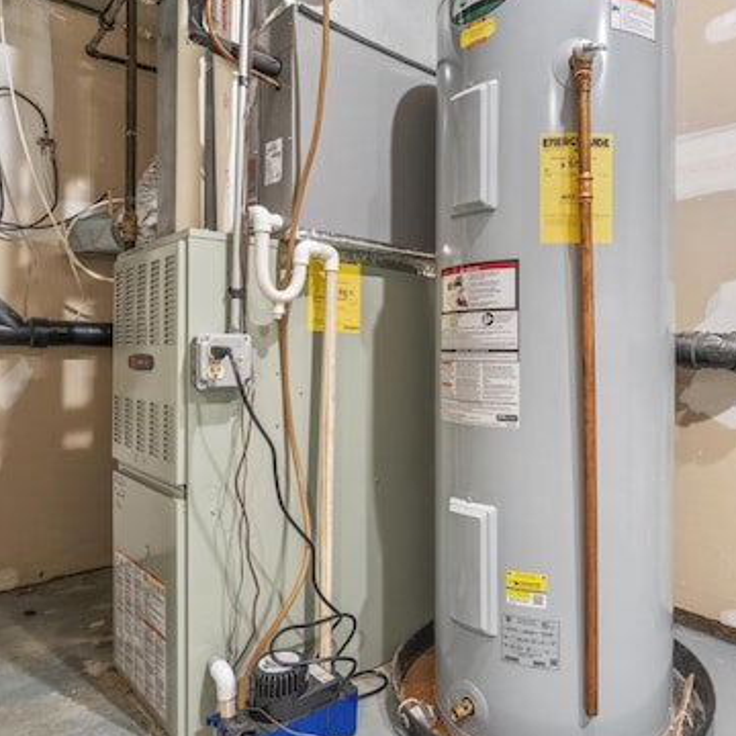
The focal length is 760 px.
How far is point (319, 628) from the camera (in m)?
1.612
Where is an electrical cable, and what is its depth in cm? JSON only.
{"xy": [297, 530], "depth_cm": 158.3}
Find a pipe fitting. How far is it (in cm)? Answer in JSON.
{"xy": [299, 258], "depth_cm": 148.6}
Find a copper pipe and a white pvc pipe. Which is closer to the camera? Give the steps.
Copper pipe: pixel (589, 399), depth ≈ 131.9 cm
White pvc pipe: pixel (328, 461), depth ≈ 155.7 cm
Comparison: 131.9 < 155.7
Closer to the camera: copper pipe
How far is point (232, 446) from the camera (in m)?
1.484
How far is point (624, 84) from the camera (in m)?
1.358
